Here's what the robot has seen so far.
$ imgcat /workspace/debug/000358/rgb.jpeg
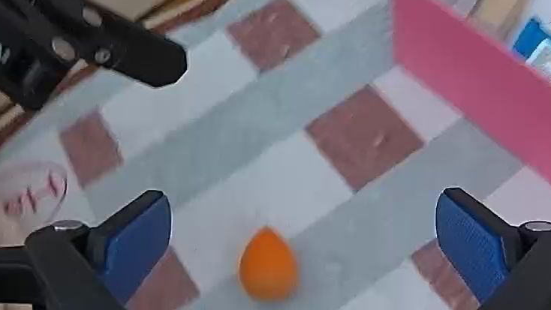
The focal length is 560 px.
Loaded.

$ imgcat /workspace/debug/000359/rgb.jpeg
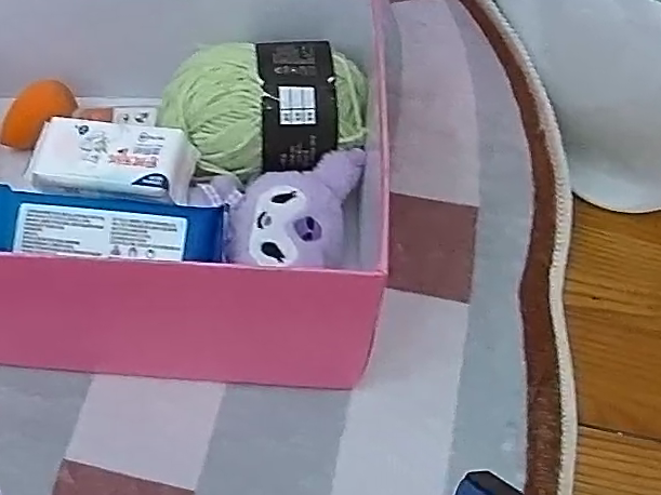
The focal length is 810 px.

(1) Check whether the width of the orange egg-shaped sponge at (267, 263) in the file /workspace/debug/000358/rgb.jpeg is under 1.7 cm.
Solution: no
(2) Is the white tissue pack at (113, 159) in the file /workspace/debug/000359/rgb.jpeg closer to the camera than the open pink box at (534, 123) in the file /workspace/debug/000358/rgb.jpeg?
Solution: no
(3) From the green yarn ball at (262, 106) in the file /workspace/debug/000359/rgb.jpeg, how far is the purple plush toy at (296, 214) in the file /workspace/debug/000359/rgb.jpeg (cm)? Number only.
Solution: 6.2
